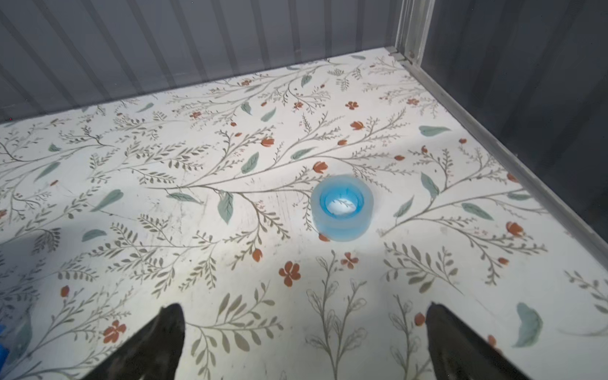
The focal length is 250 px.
Determine whether the teal tape roll at <342, 207> is positioned at a distance of less than 10 cm from the camera. Yes or no?
Answer: no
Camera-to-surface at <342, 375> range, in cm? Digits only.
Answer: 14.9
does the surface at <84, 285> exceed 30 cm in distance from the camera
Yes or no?
Answer: no
Relative to the camera, is the surface at <93, 280> farther off than the surface at <546, 316>? Yes or no?
Answer: yes
